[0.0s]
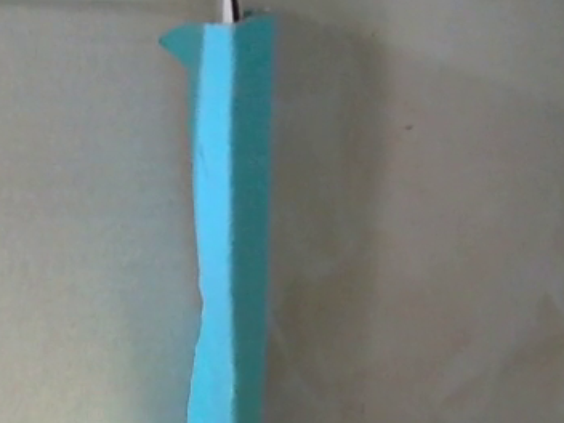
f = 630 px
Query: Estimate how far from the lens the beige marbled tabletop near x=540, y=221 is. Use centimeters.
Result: ~10.4 cm
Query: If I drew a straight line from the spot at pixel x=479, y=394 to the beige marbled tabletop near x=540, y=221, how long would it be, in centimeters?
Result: ~3.2 cm
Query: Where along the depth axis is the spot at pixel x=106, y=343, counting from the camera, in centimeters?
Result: ~9.9 cm
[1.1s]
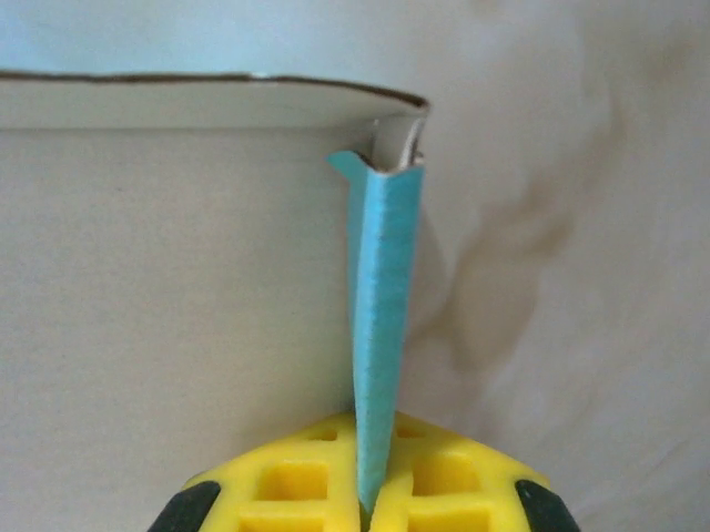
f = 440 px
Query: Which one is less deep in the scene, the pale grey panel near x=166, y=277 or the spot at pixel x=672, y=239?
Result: The pale grey panel near x=166, y=277
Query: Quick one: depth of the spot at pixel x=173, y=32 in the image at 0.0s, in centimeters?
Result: ~8.6 cm
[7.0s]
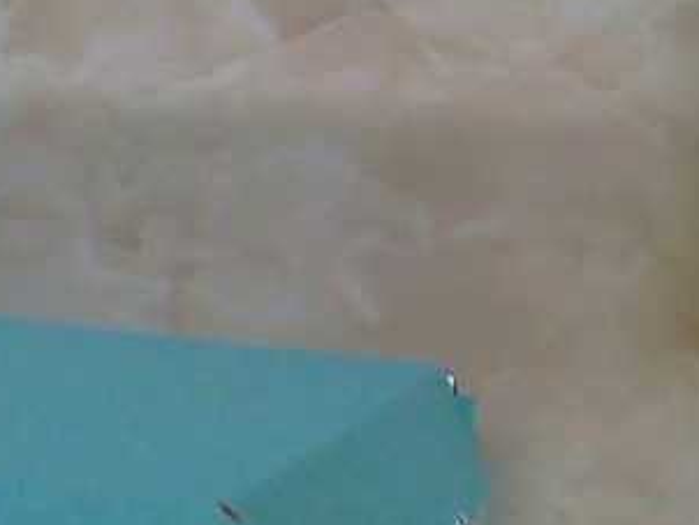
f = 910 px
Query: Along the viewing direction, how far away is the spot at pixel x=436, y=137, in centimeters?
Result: ~24.4 cm
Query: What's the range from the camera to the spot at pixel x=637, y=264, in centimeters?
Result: ~22.1 cm
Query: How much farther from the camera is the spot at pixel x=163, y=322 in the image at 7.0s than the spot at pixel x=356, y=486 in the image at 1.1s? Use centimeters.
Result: 17.2 cm
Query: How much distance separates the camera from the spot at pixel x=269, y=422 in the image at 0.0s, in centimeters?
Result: ~10.8 cm
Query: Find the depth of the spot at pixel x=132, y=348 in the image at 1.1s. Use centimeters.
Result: ~7.4 cm
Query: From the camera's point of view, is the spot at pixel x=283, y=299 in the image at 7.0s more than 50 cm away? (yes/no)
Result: No
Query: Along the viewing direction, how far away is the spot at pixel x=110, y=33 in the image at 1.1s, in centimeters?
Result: ~5.4 cm
